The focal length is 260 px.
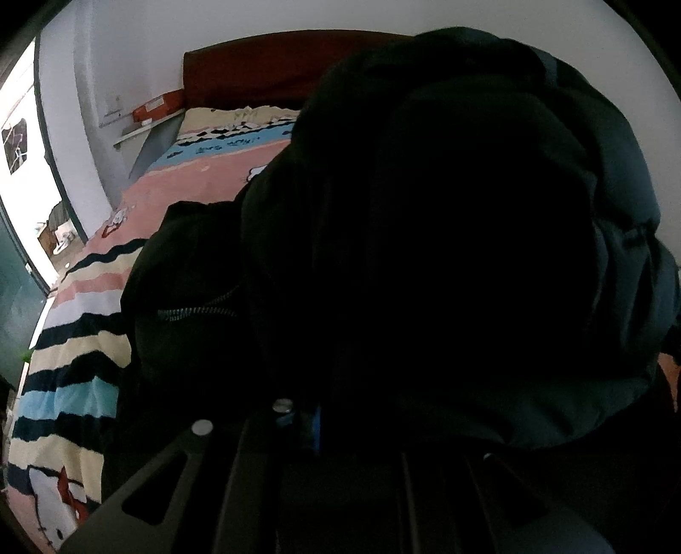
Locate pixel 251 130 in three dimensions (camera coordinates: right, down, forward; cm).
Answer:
(-37.1, -69.2, 96.1)

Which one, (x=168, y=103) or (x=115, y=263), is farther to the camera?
(x=168, y=103)

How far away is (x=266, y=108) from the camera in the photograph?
1.13 meters

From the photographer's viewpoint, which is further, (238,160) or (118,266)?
(238,160)

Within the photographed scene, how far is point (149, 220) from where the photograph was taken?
420 mm

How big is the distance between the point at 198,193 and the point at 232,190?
0.09 meters

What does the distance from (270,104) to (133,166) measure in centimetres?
82.1

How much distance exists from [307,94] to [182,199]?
1145 mm

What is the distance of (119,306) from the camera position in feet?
0.84

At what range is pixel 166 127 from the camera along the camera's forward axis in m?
1.01

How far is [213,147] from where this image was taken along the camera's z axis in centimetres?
84.4

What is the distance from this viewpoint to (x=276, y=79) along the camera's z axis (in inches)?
42.53

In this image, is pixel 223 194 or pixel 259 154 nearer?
pixel 223 194

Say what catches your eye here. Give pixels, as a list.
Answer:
- big black padded jacket [426,213]

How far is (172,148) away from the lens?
92.0 centimetres

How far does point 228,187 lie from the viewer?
502 millimetres

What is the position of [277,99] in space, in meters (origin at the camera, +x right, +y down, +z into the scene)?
(-0.325, -1.044, 1.159)

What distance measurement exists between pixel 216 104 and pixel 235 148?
668 millimetres
